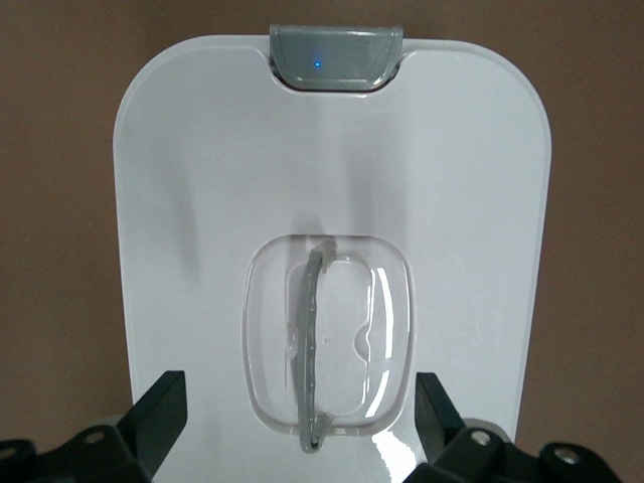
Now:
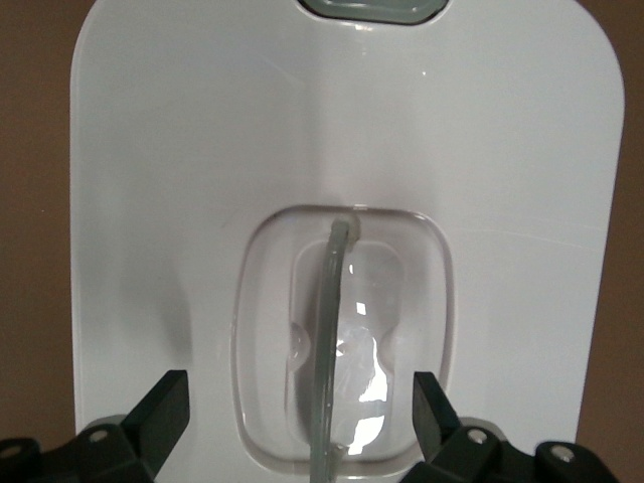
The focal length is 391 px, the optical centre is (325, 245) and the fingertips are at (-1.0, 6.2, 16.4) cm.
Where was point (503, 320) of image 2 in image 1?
[455, 318]
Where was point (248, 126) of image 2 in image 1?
[245, 176]
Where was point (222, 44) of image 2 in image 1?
[222, 115]
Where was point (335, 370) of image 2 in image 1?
[317, 359]
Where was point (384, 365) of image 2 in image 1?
[360, 354]
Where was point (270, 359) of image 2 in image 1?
[272, 350]
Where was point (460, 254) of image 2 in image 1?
[418, 268]
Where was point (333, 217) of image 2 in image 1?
[316, 243]
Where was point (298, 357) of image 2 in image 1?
[293, 349]
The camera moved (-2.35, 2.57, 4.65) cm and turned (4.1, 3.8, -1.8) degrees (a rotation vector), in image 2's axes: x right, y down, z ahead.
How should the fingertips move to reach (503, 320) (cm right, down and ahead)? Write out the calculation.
Match in image 1: (455, 318)
Lens distortion: small
Without the rotation = (455, 318) rotated by (-4.1, -3.8, 1.8) degrees = (426, 349)
Disparity in x = 426 − 503 = -77 px
Pixels from centre = 426 − 325 = 101 px
Depth = (focal length × move right − pixels from centre × move ahead) ÷ disparity = (391 × (-2.35) − 101 × 4.65) ÷ (-77) = (-918.85 − 469.65) ÷ (-77) = -1388.5 ÷ (-77) = 18.0 cm
Right of the camera = (x − centre x) × depth ÷ focal length = (503 − 325) × 18.0 ÷ 391 = 8.2 cm
Down from the camera = (y − centre y) × depth ÷ focal length = (320 − 245) × 18.0 ÷ 391 = 3.5 cm
Offset = (right, down, depth) − fingertips = (8.2, 3.5, 18.0) − (-1.0, 6.2, 16.4) = (9.2, -2.7, 1.6) cm
Between the fingers? no
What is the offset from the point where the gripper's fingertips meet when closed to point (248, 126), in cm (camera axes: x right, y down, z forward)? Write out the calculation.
Match in image 1: (245, 176)
Lens distortion: small
Without the rotation = (245, 176) rotated by (-4.1, -3.8, 1.8) degrees = (220, 201)
Disparity in y = 201 − 126 = 75 px
Pixels from centre = 201 − 245 = -44 px
Depth = (focal length × move down − pixels from centre × move ahead) ÷ disparity = (391 × 2.57 − (-44) × 4.65) ÷ 75 = (1004.87 − (-204.6)) ÷ 75 = 1209.47 ÷ 75 = 16.1 cm
Right of the camera = (x − centre x) × depth ÷ focal length = (248 − 325) × 16.1 ÷ 391 = -3.2 cm
Down from the camera = (y − centre y) × depth ÷ focal length = (126 − 245) × 16.1 ÷ 391 = -4.9 cm
Offset = (right, down, depth) − fingertips = (-3.2, -4.9, 16.1) − (-1.0, 6.2, 16.4) = (-2.2, -11.1, -0.3) cm
Between the fingers? no
